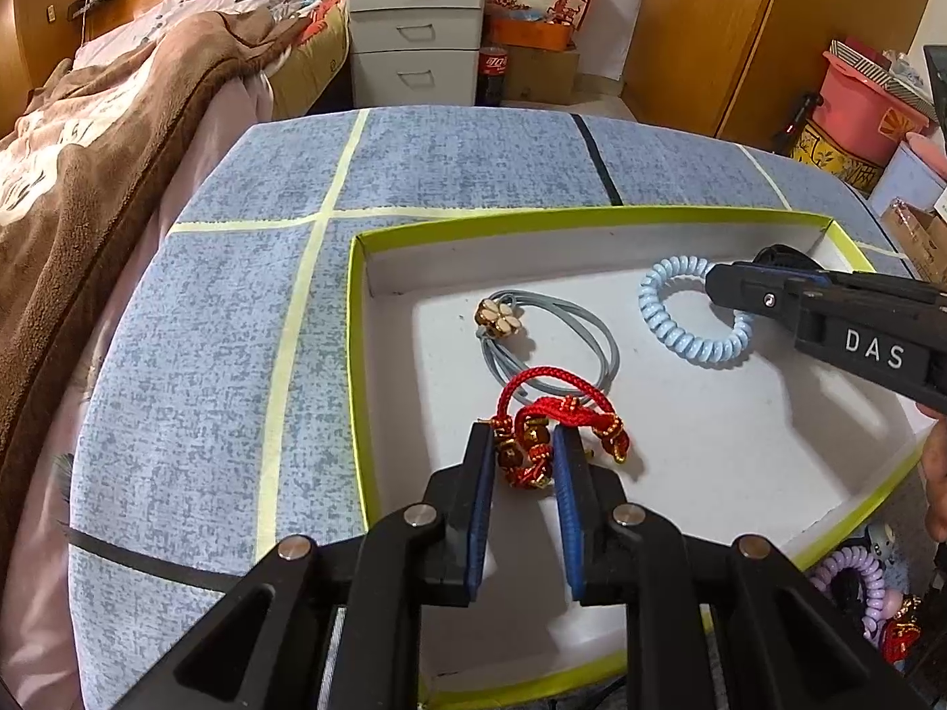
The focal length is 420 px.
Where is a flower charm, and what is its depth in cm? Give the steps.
Position in the image: (495, 318)
Endpoints: (481, 301), (512, 334)
Span in the image = √((512 − 481)² + (334 − 301)²) = 45 px
Actual span ≈ 1.6 cm
Depth = focal length × actual span ÷ span in the image = 420 × 1.6 ÷ 45 = 14.9 cm
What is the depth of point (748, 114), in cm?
85.6
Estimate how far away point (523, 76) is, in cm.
130.3
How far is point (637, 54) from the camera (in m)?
1.321
